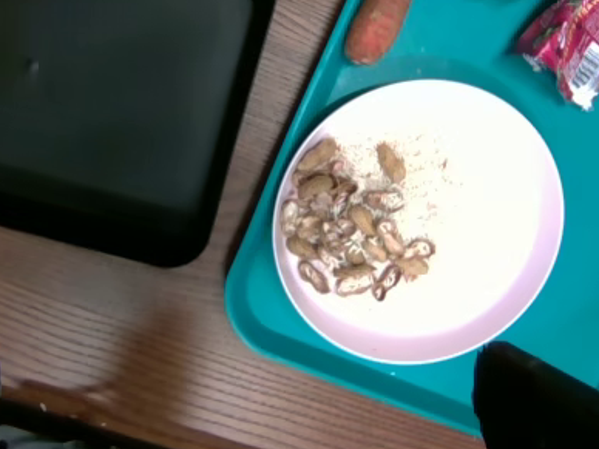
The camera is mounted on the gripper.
Input: Which image direction, left or right, takes a centred tool away from the red crinkled snack wrapper?
Output: left
Input: In which direction, left or right, would the black tray at [5, 48] travel across the frame if it were brought toward the middle?
Output: right
Input: The plate at [480, 187] would fall on which page of a book spread, right or left, if the image is printed as-is?
Output: right
Input: Assuming x increases rightward, does the red crinkled snack wrapper have a smaller x-coordinate than the image's centre pixel?
Output: no
